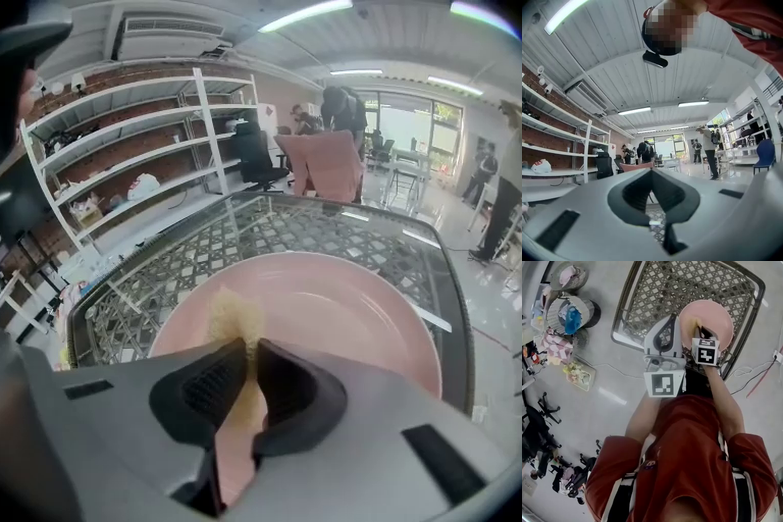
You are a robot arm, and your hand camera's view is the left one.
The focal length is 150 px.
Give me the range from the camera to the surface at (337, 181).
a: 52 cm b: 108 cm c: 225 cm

b

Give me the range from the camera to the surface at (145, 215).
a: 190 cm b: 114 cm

a

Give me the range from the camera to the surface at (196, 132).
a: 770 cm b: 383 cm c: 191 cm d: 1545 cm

c

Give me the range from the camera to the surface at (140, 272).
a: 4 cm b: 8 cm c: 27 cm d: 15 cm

c

